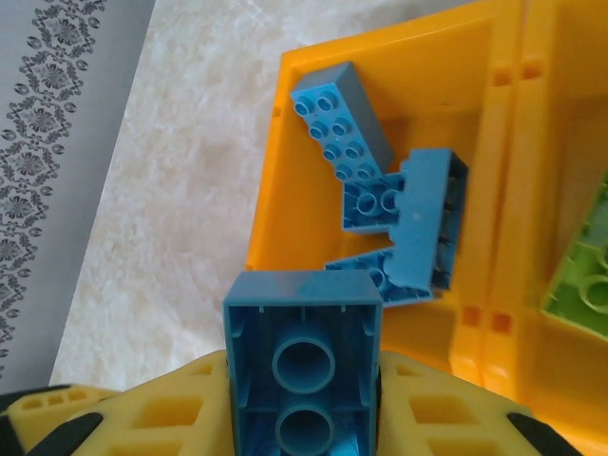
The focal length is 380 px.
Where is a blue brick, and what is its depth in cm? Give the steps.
Location: (302, 328)
Edge pixels: (228, 363), (377, 363)
Size in pixels = 377 - 228 = 149 px
True size: about 3.0 cm
Distance from the camera = focal length * true size / size in pixels = 380 * 3.0 / 149 = 7.7 cm
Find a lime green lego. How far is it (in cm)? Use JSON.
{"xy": [577, 299], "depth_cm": 14.6}
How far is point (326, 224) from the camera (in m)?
0.229
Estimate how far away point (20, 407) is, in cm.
21.1
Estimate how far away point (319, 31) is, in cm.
30.2
